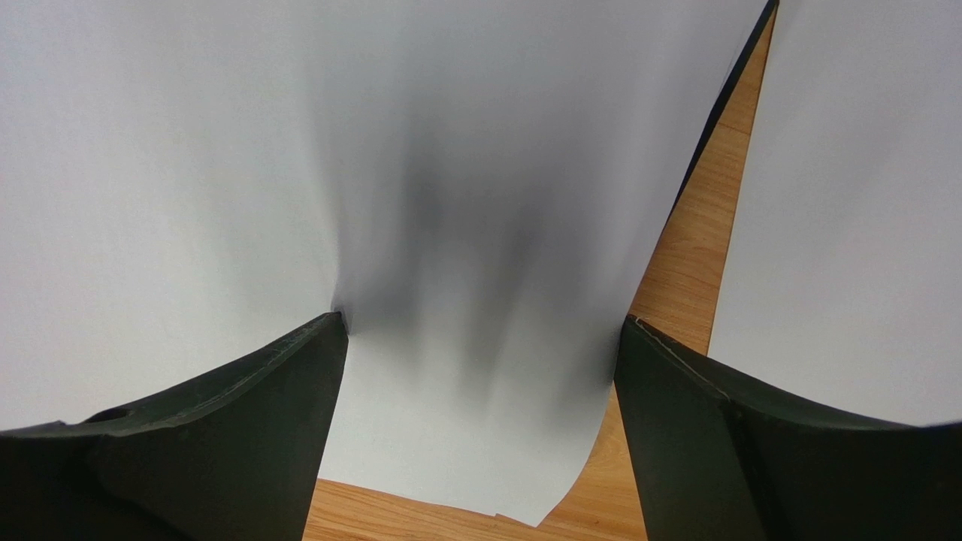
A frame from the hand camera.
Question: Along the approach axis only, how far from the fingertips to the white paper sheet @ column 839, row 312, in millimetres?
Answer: approximately 7 millimetres

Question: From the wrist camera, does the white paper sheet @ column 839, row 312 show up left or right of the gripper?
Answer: right

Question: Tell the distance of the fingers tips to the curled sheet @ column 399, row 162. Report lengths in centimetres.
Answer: approximately 5.3 centimetres

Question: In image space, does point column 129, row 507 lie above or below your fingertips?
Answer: below

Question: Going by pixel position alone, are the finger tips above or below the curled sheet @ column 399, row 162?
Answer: below

